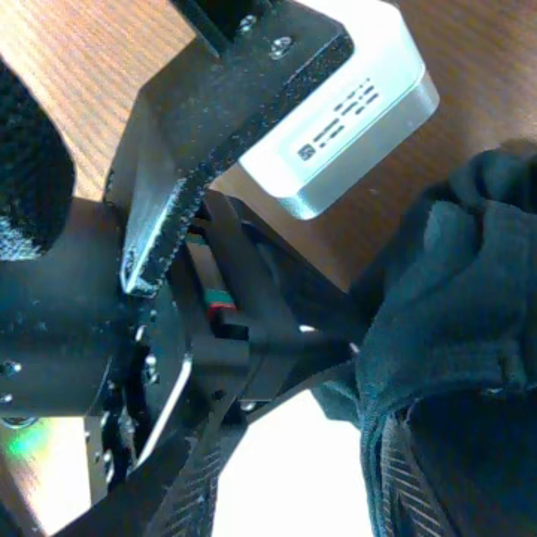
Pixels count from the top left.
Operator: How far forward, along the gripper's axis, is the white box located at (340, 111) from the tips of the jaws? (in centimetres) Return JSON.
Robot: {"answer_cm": 2.8}
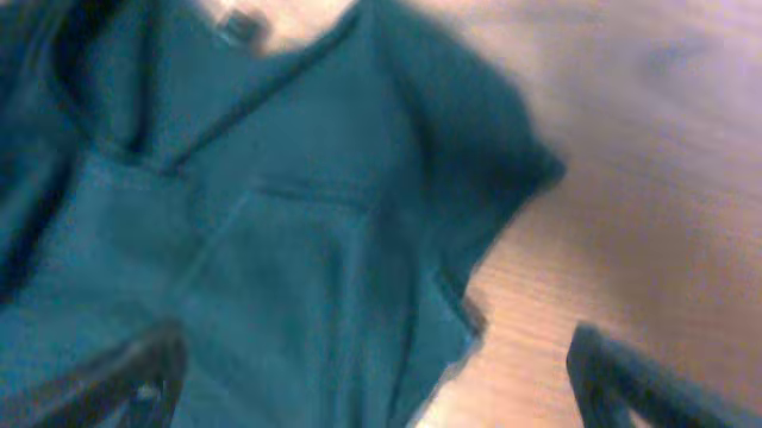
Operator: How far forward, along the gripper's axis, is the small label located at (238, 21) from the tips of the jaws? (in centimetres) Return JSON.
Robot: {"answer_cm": 20.9}
